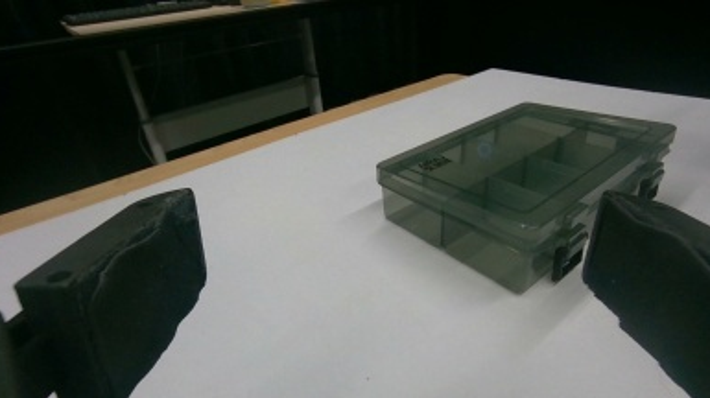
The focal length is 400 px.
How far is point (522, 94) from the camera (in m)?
0.57
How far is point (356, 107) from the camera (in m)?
0.63
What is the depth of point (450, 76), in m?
0.75
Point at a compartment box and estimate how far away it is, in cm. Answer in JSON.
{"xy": [493, 185], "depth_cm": 28.2}
